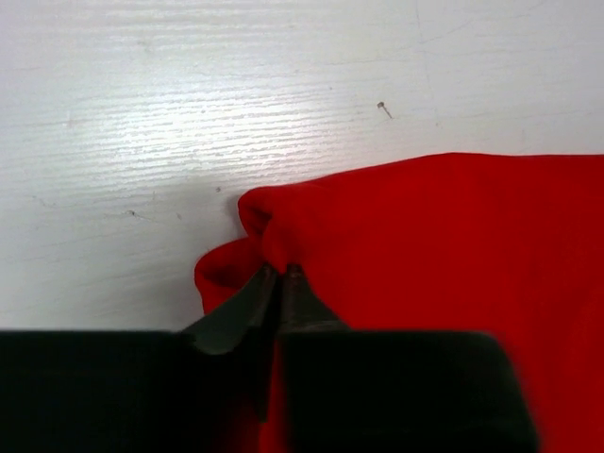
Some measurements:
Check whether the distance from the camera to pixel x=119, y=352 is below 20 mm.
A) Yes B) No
B
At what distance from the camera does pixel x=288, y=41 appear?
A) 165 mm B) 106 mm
A
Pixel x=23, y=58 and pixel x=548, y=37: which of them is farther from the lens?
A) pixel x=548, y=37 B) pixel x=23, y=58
A
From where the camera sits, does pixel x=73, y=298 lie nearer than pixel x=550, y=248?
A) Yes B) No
A
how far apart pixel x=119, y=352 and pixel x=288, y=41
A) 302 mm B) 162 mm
B
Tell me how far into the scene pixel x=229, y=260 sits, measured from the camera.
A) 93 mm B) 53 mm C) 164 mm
C
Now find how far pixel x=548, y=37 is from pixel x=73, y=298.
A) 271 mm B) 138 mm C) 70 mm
A
